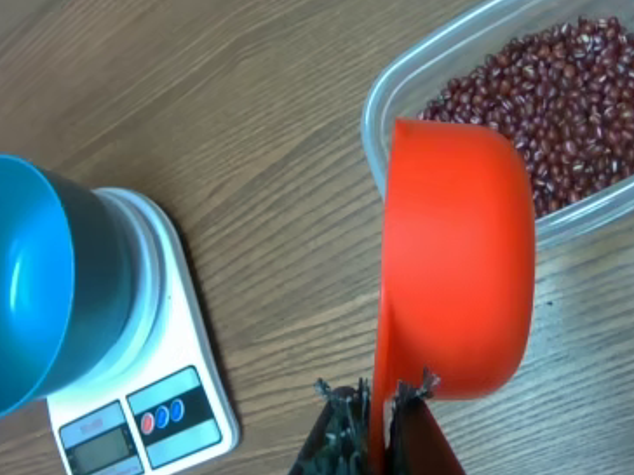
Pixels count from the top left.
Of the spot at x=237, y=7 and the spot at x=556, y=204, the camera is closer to the spot at x=556, y=204.
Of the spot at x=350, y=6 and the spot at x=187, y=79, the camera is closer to the spot at x=350, y=6.
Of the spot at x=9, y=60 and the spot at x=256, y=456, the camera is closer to the spot at x=256, y=456.
